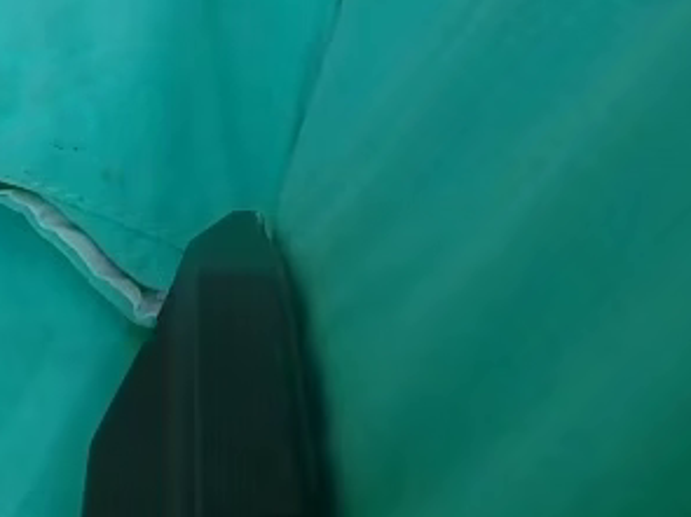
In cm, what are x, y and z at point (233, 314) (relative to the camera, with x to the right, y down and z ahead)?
(-0.9, 0.4, 7.4)

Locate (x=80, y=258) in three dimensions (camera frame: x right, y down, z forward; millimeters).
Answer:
(-30, 0, 101)

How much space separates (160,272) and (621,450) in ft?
0.151

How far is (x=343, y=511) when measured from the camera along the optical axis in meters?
0.080

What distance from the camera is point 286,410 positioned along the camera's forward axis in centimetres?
7.1

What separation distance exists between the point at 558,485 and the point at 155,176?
0.052 metres

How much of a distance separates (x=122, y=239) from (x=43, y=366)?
17mm

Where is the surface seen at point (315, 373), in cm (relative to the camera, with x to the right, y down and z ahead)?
(-0.3, 1.0, 8.1)

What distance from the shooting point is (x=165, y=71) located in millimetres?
108

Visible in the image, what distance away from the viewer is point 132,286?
0.096m

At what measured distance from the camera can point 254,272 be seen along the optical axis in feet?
0.253

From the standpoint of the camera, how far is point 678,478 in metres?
0.082

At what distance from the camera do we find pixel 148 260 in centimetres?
9.7

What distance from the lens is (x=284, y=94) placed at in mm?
112

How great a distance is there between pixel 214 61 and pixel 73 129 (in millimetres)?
19

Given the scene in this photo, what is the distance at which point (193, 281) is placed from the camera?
0.075 m
